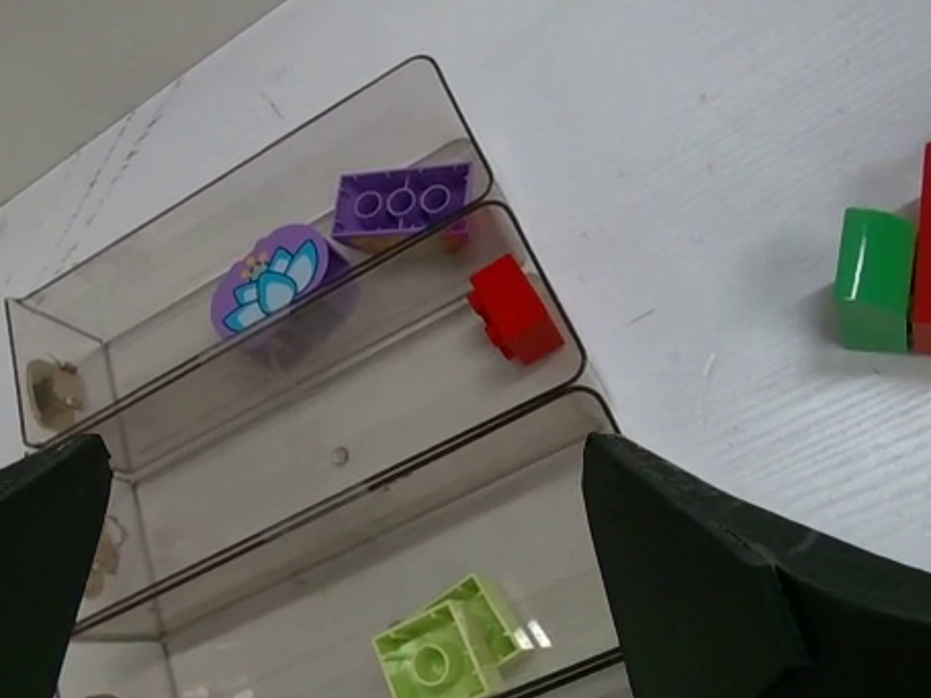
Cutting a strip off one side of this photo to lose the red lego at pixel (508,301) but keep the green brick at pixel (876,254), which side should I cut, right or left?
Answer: left
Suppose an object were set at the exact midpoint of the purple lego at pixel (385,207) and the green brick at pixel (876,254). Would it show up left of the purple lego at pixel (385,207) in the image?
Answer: no
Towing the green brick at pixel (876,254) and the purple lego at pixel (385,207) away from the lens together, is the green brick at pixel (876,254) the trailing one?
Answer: yes
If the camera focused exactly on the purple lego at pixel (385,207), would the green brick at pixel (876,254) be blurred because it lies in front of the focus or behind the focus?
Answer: in front of the focus
